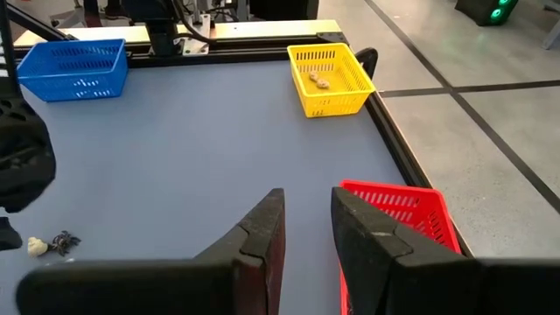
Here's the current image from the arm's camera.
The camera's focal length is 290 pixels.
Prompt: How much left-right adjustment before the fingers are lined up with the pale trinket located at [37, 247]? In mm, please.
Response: Left by 274 mm.

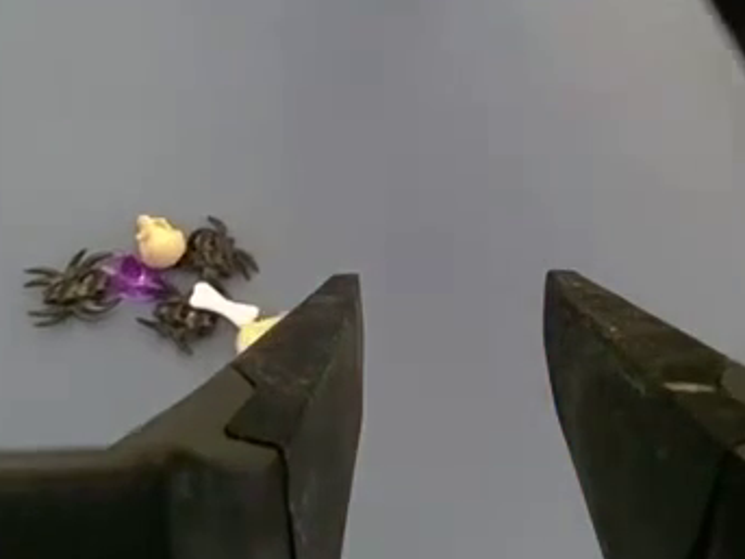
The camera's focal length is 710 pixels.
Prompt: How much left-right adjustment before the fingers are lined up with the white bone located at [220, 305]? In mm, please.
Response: Left by 70 mm.

